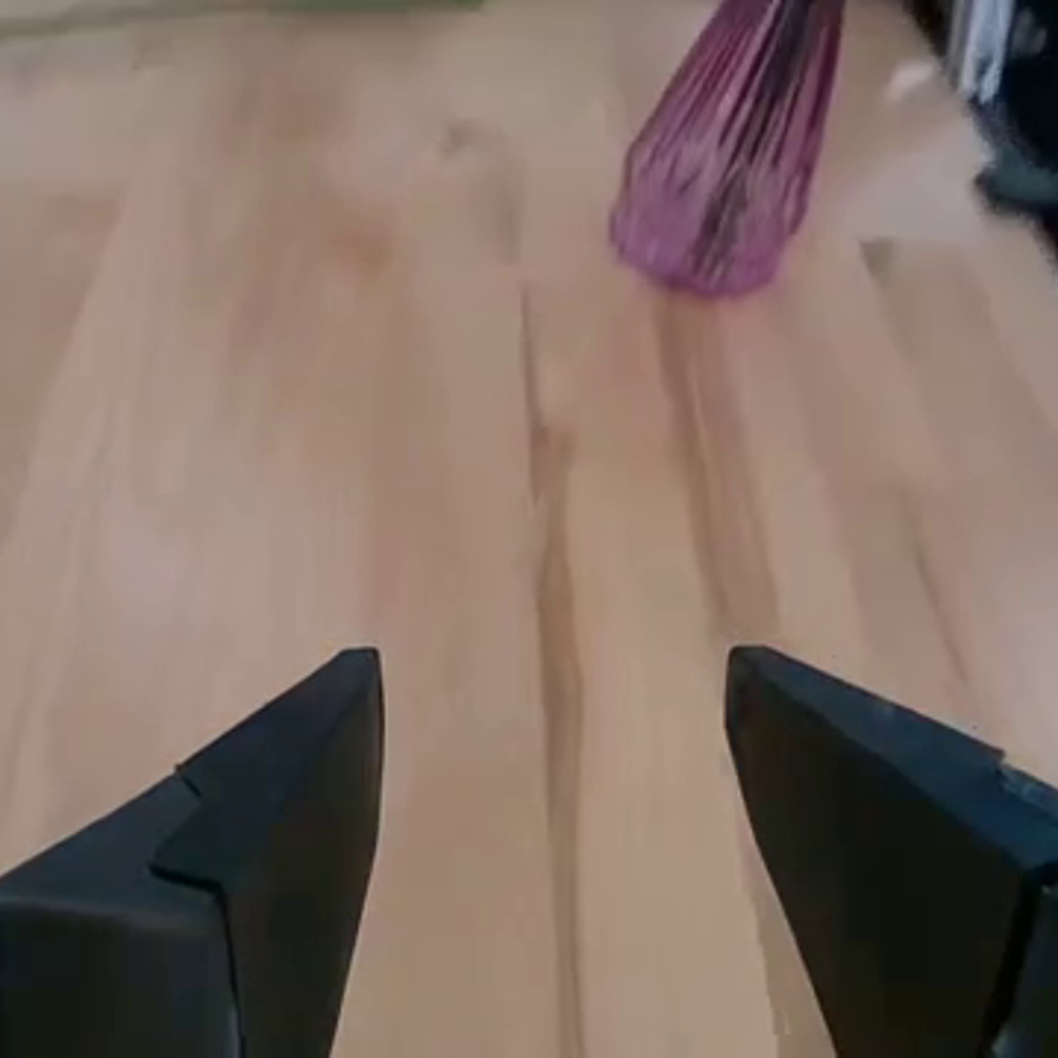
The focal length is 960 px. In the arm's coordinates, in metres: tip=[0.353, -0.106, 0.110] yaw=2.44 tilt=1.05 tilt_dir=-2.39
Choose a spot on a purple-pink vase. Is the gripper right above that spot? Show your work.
Purple-pink vase: at (727, 151)
Spot straight below the gripper: (408, 979)
Error right in the picture ~ 0.088 m
Error up in the picture ~ 0.242 m
Picture right, in the arm's axes = (cos(yaw), sin(yaw)) = (cos(2.44), sin(2.44)) = (-0.764, 0.645)
Picture up, in the arm's axes = (-sin(yaw), cos(yaw)) = (-0.645, -0.764)
Move = error right * picture right + error up * picture up = 0.088 * (-0.764, 0.645) + 0.242 * (-0.645, -0.764) = (-0.223, -0.128) m
Goal = tip + move = (0.353, -0.106) + (-0.223, -0.128) = (0.130, -0.234) m
Distance to move = sqrt((-0.223)**2 + (-0.128)**2) = 0.257 m
Lined up (within 0.02 m)? 0.257 >= 0.02, so no
